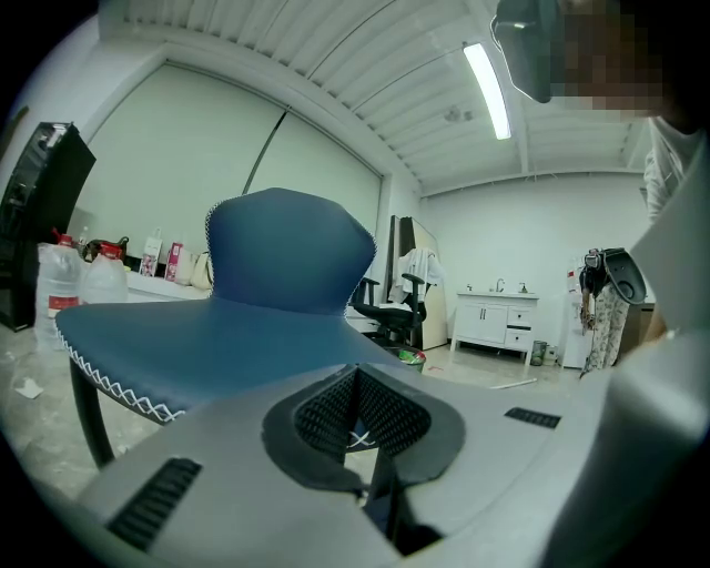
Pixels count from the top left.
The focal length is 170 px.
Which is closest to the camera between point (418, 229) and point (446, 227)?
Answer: point (418, 229)
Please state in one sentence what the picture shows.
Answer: The picture shows a blue chair in a bright, somewhat cluttered room, seen from just behind a grey and black gripper.
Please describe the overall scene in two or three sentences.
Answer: The view is a wide-angle one of an indoor room with pale walls and a white ridged ceiling lit by a long lamp. A blue chair with pale stitching along its edges stands in front of a grey gripper with black textured jaws. Large plastic bottles stand on the left, while a white cabinet with a faucet and part of a person, whose face is obscured, appear towards the right.
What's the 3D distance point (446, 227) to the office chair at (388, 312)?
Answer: 2.32 meters
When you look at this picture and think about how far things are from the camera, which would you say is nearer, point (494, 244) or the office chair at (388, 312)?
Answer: the office chair at (388, 312)
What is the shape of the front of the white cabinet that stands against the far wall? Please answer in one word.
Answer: Rectangular
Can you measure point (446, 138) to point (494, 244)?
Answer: 1.72 meters
